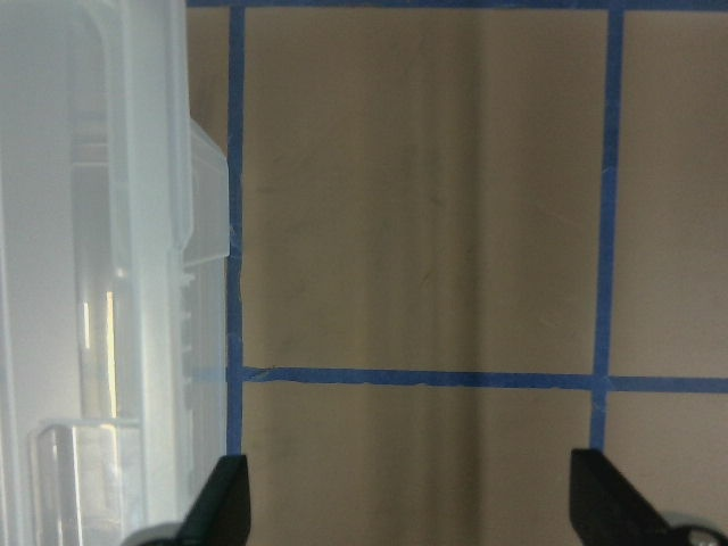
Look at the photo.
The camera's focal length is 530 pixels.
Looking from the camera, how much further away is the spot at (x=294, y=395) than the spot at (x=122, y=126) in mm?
160mm
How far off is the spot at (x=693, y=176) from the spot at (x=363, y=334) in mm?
230mm
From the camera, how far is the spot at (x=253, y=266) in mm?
341mm
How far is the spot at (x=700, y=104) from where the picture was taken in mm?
327mm
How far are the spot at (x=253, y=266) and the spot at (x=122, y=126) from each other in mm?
163mm
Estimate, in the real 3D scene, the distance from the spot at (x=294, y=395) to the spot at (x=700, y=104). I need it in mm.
315mm
